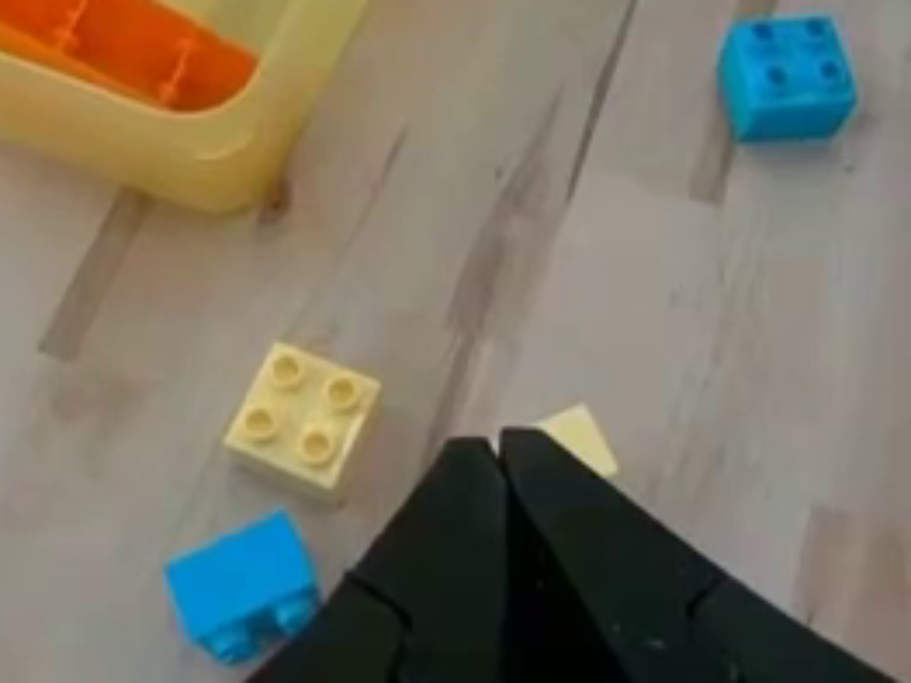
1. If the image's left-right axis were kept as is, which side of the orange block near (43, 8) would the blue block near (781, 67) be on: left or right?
right
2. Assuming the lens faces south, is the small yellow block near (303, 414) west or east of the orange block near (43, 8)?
west
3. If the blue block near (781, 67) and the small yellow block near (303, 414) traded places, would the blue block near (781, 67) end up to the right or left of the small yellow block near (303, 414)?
left
